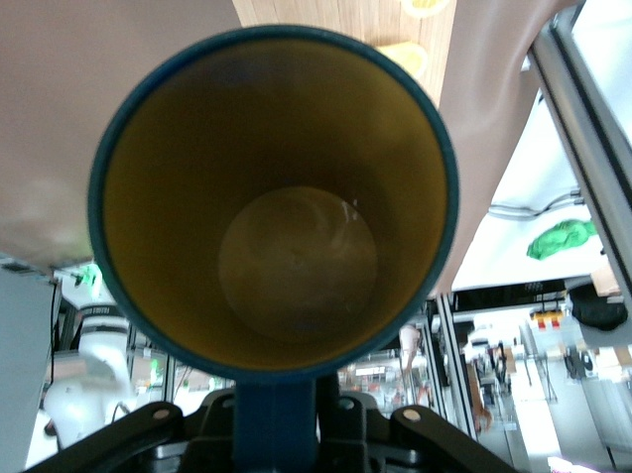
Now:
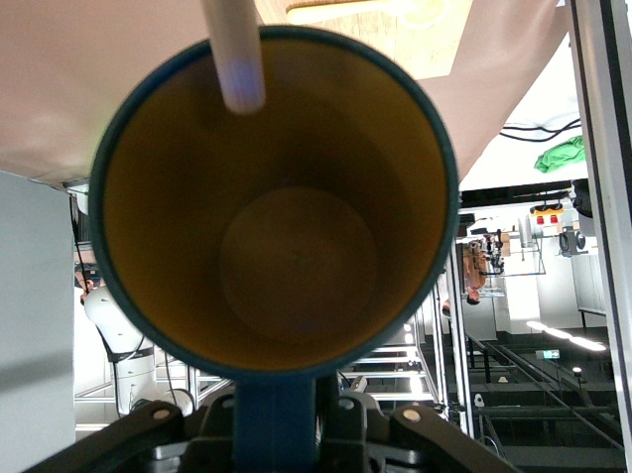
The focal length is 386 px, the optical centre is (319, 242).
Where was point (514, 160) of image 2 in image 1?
[505, 249]
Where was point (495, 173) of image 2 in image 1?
[488, 265]
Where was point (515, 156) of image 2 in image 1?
[505, 243]
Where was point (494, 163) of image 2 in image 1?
[486, 253]
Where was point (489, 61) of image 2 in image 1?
[469, 128]
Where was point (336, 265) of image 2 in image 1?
moved
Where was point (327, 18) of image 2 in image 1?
hidden
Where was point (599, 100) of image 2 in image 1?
[577, 125]
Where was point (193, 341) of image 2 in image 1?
on the gripper
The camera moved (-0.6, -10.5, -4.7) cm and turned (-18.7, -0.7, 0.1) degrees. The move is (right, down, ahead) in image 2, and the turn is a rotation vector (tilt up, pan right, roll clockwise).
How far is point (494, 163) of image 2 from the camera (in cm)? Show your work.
In image 1: (486, 253)
Lens distortion: small
Without the rotation = (486, 253) rotated by (18.7, 0.7, -0.1) degrees = (499, 123)
Shift in y = 123 - 163 = -40 px
Pixels from centre = 123 - 242 = -119 px
Depth = (focal length * move down - pixels from centre * move ahead) / shift = (386 * (-10.5) - (-119) * (-4.7)) / (-40) = (-4053 - 559.3) / (-40) = -4612.3 / (-40) = 115.3 cm
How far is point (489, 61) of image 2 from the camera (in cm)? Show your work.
In image 1: (469, 128)
Lens distortion: small
Without the rotation = (469, 128) rotated by (18.7, 0.7, -0.1) degrees = (501, -31)
Shift in y = -31 - 61 = -92 px
Pixels from centre = -31 - 242 = -273 px
Depth = (focal length * move down - pixels from centre * move ahead) / shift = (386 * (-10.5) - (-273) * (-4.7)) / (-92) = (-4053 - 1283.1) / (-92) = -5336.1 / (-92) = 58.0 cm
